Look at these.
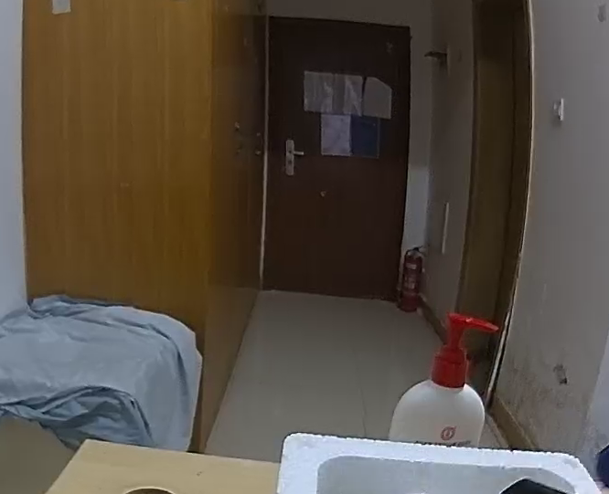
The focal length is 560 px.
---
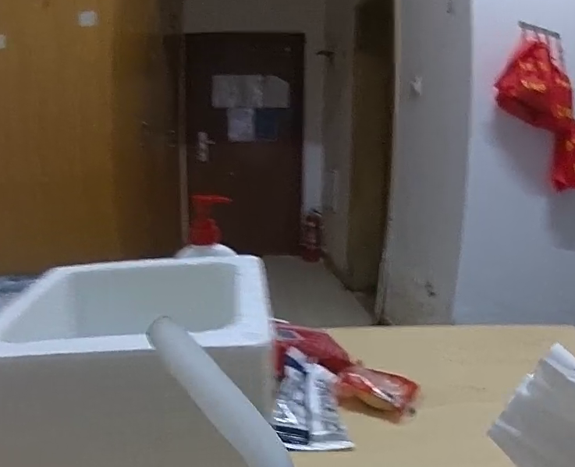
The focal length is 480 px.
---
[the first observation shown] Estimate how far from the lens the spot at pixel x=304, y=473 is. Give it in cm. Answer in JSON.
{"answer_cm": 25}
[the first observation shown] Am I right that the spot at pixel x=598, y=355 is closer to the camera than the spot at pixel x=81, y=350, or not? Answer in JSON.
{"answer": false}
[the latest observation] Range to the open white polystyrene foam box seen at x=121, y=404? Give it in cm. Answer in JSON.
{"answer_cm": 22}
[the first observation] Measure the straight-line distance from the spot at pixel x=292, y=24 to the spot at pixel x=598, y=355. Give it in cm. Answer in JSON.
{"answer_cm": 320}
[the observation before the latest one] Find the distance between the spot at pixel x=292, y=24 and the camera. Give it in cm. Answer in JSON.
{"answer_cm": 397}
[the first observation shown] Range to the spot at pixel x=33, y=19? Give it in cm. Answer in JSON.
{"answer_cm": 151}
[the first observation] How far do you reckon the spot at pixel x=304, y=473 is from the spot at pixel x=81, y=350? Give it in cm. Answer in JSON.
{"answer_cm": 125}
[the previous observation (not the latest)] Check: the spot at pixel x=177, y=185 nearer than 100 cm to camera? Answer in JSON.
{"answer": false}
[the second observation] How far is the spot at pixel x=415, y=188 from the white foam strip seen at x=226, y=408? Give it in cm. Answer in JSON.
{"answer_cm": 220}
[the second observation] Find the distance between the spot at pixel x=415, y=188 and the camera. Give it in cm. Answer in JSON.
{"answer_cm": 221}
